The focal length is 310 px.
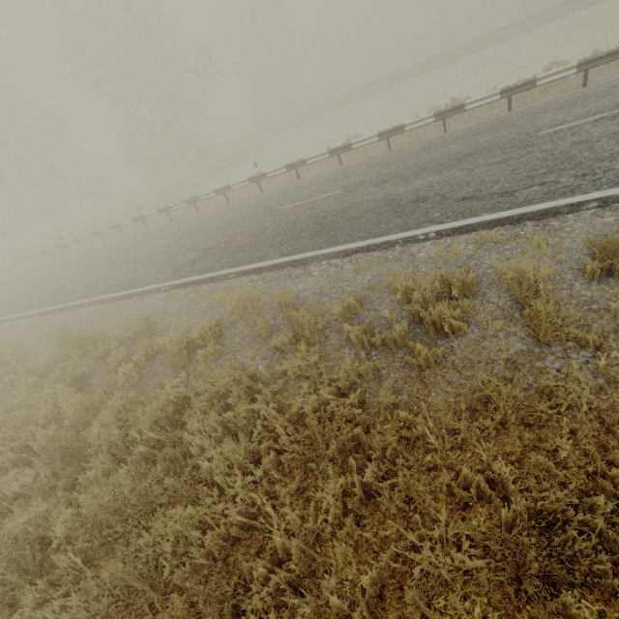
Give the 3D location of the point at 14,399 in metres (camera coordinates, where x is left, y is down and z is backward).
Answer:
(6.58, 2.02, -6.91)

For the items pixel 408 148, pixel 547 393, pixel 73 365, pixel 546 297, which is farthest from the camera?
pixel 408 148

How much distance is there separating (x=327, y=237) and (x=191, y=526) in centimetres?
621

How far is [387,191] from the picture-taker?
834cm

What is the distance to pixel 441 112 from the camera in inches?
423

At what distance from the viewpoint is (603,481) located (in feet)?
8.09

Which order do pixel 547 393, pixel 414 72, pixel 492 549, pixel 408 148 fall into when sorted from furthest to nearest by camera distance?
pixel 414 72 → pixel 408 148 → pixel 547 393 → pixel 492 549

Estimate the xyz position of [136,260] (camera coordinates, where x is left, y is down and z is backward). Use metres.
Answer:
(6.96, -1.97, -12.48)

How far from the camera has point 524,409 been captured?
9.67 feet

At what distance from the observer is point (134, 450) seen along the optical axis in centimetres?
437

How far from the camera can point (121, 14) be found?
84.8 feet

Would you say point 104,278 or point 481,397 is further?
point 104,278

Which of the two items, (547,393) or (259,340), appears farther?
(259,340)

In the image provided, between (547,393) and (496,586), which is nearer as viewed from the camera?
(496,586)

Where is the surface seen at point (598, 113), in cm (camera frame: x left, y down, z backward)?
(-682, -462, -731)

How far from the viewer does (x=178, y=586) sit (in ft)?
10.3

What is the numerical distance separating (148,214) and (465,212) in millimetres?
16519

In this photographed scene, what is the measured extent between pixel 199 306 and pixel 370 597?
6.54m

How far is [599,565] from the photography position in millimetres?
2082

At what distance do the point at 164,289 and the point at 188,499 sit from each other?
22.3ft

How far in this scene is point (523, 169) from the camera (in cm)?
655

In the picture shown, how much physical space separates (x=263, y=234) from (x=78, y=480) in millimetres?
7089
